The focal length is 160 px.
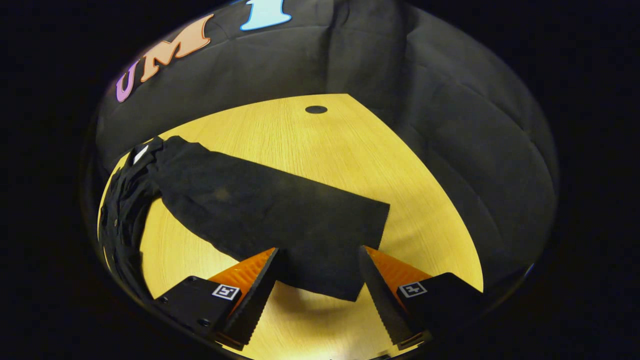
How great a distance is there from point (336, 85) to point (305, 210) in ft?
1.575

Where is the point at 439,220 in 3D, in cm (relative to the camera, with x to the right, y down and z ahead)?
(16.3, 3.7, 17.1)

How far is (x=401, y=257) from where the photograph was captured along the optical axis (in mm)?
146

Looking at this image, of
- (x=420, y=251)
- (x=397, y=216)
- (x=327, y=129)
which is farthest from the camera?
(x=327, y=129)

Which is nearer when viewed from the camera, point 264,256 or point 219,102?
point 264,256

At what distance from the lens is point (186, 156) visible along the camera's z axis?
22.6 centimetres

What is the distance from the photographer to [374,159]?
236mm

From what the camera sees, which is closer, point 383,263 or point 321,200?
point 383,263

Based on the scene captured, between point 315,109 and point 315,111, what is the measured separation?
0.015 metres

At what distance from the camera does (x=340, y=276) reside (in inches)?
5.39

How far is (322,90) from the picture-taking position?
421mm

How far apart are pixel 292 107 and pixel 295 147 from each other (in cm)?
19.8

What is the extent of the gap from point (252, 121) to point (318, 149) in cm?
19.4

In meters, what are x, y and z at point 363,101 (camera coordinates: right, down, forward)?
(0.165, -0.373, 0.471)

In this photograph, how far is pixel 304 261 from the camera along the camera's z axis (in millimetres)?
146

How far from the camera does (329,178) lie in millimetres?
211

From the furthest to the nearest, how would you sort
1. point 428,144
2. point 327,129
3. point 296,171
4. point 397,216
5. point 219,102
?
point 428,144 → point 219,102 → point 327,129 → point 296,171 → point 397,216

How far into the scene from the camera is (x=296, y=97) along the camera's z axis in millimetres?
406

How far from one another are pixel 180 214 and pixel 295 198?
0.550 ft

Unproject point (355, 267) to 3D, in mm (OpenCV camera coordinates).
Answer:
(38, 79, 142)

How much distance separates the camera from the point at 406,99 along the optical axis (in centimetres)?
45.1

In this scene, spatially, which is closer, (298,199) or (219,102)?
(298,199)

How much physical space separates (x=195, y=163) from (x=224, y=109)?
336 mm
